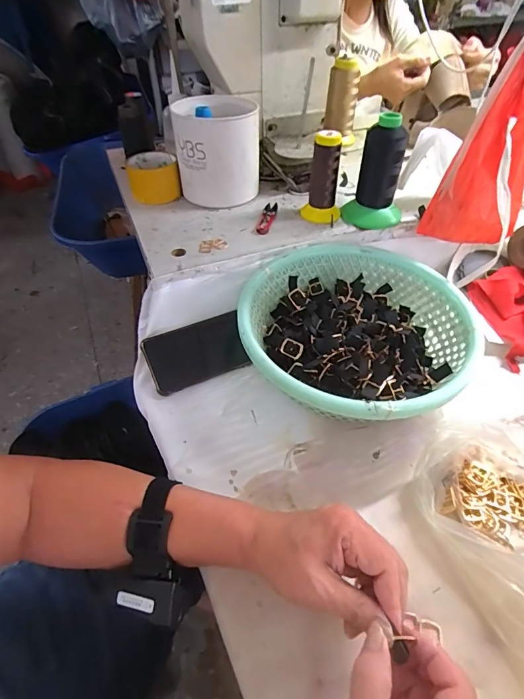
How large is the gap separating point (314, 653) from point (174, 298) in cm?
40.5

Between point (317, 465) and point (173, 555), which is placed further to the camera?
point (317, 465)

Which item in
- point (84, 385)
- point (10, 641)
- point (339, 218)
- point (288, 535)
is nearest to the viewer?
point (288, 535)

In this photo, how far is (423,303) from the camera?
510 mm

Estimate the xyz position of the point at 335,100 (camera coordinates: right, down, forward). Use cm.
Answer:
(11.2, -37.8, 59.2)

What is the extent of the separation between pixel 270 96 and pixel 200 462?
602 mm

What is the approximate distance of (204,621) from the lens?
85.4 cm

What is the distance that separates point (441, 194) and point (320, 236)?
0.542ft

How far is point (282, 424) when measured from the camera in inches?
17.65

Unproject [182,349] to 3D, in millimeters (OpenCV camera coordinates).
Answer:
(-112, 0, 550)

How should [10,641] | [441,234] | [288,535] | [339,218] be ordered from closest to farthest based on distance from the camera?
[288,535] < [10,641] < [441,234] < [339,218]

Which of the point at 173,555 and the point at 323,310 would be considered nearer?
the point at 173,555

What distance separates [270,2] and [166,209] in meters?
0.32

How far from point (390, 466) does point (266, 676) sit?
217mm

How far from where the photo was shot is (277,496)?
1.290ft

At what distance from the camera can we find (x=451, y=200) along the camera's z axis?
1.661 feet

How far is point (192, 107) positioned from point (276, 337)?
45.8 cm

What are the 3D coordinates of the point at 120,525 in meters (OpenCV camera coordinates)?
(-0.120, 0.149, 0.328)

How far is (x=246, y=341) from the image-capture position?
0.42 metres

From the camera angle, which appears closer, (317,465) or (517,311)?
(317,465)

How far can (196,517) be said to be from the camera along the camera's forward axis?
0.32 meters

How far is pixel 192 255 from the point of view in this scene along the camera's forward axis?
531 millimetres

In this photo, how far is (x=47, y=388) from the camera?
5.331 ft
